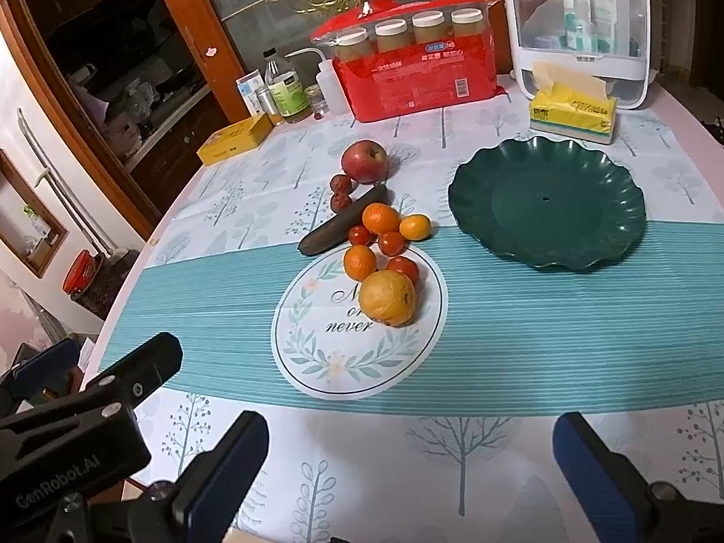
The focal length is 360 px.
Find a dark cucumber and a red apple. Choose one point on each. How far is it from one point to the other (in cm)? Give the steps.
Dark cucumber: at (345, 228), depth ≈ 43.1 cm
Red apple: at (364, 159), depth ≈ 46.5 cm
Gap in the image plane ≈ 10.9 cm
Depth gap = 46.5 - 43.1 = 3.4 cm
Distance = √(gap in the image plane² + depth gap²) = √(10.9² + 3.4²) = 11.4 cm
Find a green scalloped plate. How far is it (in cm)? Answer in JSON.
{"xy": [547, 201], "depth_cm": 40.0}
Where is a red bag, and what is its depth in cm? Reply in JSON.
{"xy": [415, 75], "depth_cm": 53.7}
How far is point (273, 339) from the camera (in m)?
0.388
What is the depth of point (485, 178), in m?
0.441
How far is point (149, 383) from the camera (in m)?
0.109
